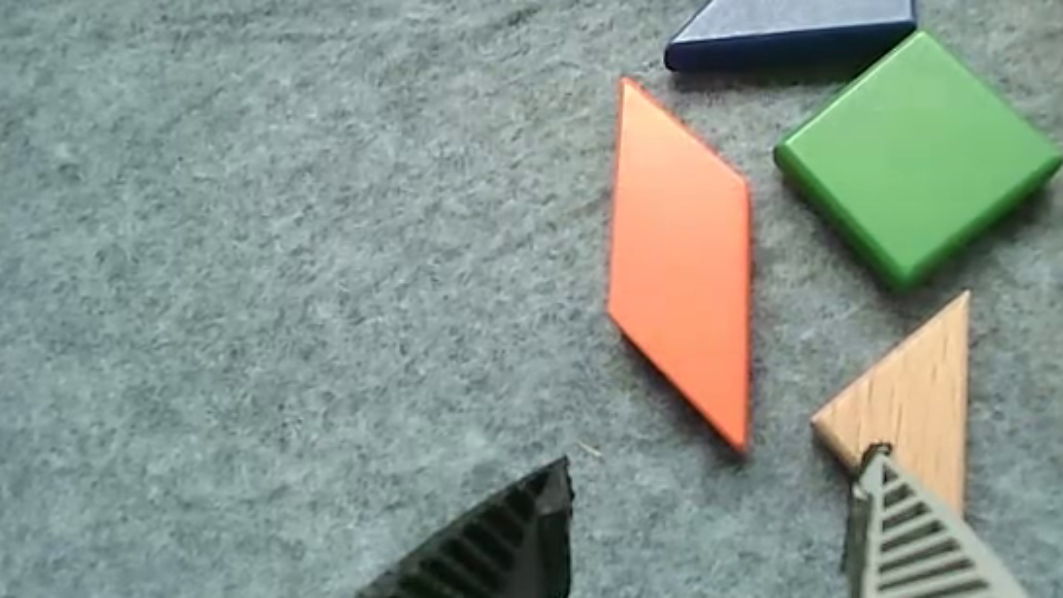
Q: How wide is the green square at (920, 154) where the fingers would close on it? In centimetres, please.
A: 3.6 cm
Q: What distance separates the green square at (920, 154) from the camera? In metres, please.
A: 0.154 m
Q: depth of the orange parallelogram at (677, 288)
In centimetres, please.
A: 15.7 cm
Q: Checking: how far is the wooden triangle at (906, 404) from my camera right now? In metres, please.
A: 0.146 m
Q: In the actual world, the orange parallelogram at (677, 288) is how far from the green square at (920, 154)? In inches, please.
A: 1.9 in
